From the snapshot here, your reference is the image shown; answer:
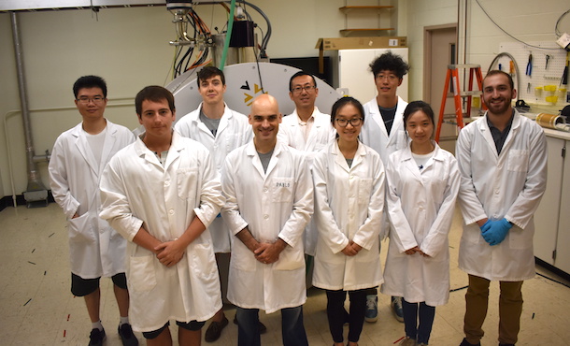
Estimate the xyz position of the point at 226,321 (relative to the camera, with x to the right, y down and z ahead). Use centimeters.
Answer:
(-35, 88, 282)

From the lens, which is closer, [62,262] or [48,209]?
[62,262]

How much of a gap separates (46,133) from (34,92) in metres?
0.49

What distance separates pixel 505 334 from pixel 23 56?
5.52 metres

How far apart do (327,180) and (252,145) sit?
15.3 inches

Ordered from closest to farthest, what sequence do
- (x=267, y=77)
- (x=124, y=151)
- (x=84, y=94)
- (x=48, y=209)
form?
(x=124, y=151) → (x=84, y=94) → (x=267, y=77) → (x=48, y=209)

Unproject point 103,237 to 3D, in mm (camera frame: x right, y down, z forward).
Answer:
(-909, 325, 2365)

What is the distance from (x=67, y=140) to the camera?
238 cm

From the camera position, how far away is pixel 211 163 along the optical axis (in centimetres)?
203

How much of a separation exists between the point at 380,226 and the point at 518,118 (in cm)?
82

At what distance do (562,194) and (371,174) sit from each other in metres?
1.74

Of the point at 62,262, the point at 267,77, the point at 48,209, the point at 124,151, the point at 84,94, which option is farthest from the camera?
the point at 48,209

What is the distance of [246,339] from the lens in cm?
221

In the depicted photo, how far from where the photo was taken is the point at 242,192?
7.03 ft

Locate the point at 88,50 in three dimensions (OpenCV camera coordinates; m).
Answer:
(-2.30, -1.43, 5.53)

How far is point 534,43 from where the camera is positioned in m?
3.91

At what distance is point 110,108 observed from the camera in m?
5.71

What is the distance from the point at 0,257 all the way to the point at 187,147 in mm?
2948

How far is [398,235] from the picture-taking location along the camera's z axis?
2197 mm

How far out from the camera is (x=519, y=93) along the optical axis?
411cm

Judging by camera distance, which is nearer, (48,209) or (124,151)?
(124,151)

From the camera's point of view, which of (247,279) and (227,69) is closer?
(247,279)

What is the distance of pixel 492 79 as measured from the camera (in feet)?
7.06
